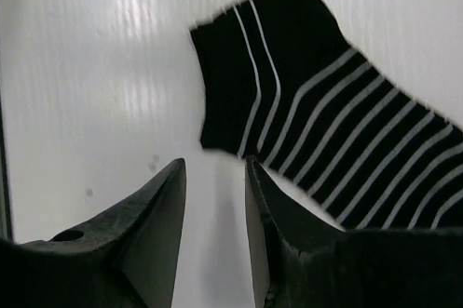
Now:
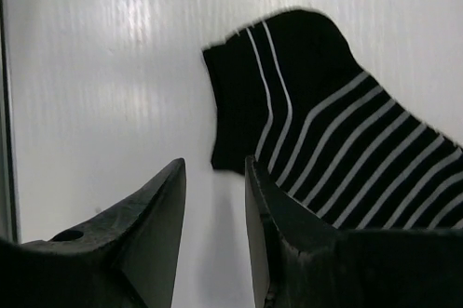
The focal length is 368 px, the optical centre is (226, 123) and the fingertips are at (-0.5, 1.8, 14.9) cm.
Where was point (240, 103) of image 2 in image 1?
[228, 81]
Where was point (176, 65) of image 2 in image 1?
[164, 45]
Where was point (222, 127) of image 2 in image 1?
[210, 106]
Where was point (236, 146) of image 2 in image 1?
[224, 124]
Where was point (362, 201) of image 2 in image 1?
[353, 179]
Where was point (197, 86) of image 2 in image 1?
[185, 65]
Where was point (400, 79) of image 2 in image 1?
[390, 59]
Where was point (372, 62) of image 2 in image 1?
[361, 42]
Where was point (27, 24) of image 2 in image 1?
[15, 7]
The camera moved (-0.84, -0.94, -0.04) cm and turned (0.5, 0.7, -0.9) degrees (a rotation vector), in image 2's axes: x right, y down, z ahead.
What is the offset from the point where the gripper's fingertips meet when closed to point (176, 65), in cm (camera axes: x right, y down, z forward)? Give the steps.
Match in image 1: (164, 45)
Lens distortion: small
With the camera's turn undone = (164, 45) rotated by (-0.5, -0.7, 0.9) degrees = (161, 47)
Shift in y = 47 - 65 = -18 px
Pixels from centre = 47 - 123 = -76 px
Depth = (focal length × move down - pixels from centre × move ahead) / shift = (368 × (-0.94) - (-76) × (-0.04)) / (-18) = (-345.92 - 3.04) / (-18) = -348.96 / (-18) = 19.4 cm
Right of the camera = (x - centre x) × depth / focal length = (176 - 226) × 19.4 / 368 = -2.6 cm
Down from the camera = (y - centre y) × depth / focal length = (65 - 123) × 19.4 / 368 = -3.1 cm
From the fingertips = (right, down, depth) - fingertips = (-2.6, -3.1, 19.4) - (-0.5, 1.8, 14.9) = (-2.1, -4.9, 4.5) cm
Between the fingers? no
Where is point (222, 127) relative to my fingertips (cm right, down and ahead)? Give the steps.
Match in image 1: (210, 106)
Lens distortion: small
With the camera's turn undone = (210, 106) rotated by (-0.5, -0.7, 0.9) degrees = (206, 109)
Shift in y = 109 - 127 = -18 px
Pixels from centre = 109 - 123 = -14 px
Depth = (focal length × move down - pixels from centre × move ahead) / shift = (368 × (-0.94) - (-14) × (-0.04)) / (-18) = (-345.92 - 0.56) / (-18) = -346.48 / (-18) = 19.2 cm
Right of the camera = (x - centre x) × depth / focal length = (222 - 226) × 19.2 / 368 = -0.2 cm
Down from the camera = (y - centre y) × depth / focal length = (127 - 123) × 19.2 / 368 = 0.2 cm
From the fingertips = (right, down, depth) - fingertips = (-0.2, 0.2, 19.2) - (-0.5, 1.8, 14.9) = (0.3, -1.6, 4.3) cm
Between the fingers? no
